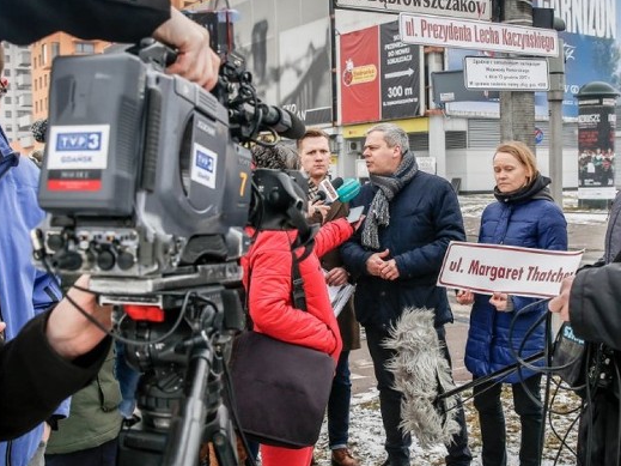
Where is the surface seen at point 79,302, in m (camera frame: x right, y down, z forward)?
(-0.45, 0.14, 1.42)

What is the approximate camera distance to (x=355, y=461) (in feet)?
14.7

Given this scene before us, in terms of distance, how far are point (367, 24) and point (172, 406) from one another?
32.4 m

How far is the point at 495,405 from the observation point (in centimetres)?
406

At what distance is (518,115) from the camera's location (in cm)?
639

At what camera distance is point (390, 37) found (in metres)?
30.6

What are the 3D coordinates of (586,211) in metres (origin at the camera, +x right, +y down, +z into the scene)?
(8.79, -0.69, 22.57)

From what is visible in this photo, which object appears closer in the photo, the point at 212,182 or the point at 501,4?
the point at 212,182

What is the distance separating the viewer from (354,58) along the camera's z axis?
32858 mm

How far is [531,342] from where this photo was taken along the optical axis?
420 cm

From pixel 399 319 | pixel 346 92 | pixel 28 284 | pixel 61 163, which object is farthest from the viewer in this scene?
pixel 346 92

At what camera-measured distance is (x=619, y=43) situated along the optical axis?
3609 centimetres

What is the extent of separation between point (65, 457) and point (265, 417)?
796mm

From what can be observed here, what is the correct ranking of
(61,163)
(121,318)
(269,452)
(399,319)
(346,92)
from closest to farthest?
(61,163)
(121,318)
(269,452)
(399,319)
(346,92)

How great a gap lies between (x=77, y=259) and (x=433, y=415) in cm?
326

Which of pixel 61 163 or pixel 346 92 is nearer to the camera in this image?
pixel 61 163

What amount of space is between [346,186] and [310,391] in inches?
69.4

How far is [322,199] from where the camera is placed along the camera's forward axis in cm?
435

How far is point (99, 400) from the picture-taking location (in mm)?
2899

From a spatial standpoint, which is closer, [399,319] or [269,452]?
[269,452]

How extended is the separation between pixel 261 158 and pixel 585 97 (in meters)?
15.9

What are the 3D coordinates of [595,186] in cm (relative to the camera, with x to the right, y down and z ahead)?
(817, -134, 2035)

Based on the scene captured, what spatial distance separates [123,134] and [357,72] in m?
32.6
